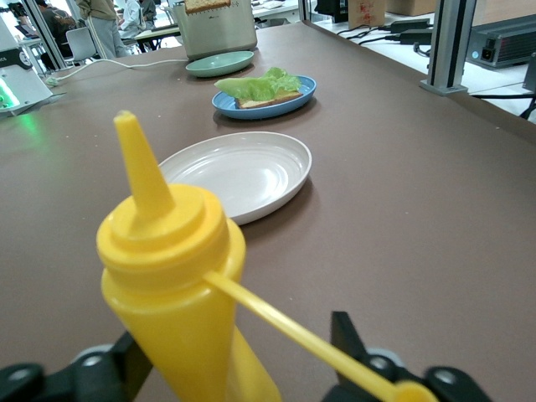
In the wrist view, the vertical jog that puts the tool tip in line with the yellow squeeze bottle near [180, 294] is 41 mm up.
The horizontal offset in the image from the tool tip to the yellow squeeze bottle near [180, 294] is 16 mm left.
